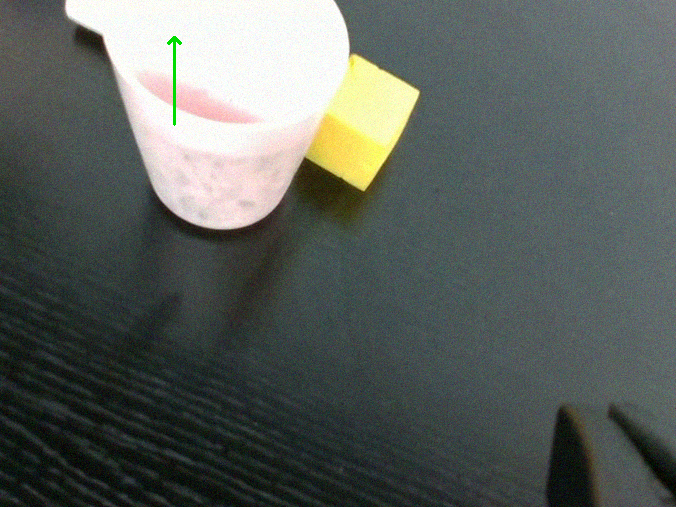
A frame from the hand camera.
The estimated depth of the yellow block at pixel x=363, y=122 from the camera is 29.6 centimeters.
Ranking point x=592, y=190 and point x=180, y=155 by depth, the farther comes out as point x=592, y=190.
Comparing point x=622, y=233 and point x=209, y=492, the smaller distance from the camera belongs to point x=209, y=492.
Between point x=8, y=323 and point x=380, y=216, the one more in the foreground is point x=8, y=323.
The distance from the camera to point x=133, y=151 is 30.3 centimeters.
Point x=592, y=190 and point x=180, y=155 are 22.3 centimeters apart.
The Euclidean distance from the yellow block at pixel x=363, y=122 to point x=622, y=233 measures 15.1 centimeters.
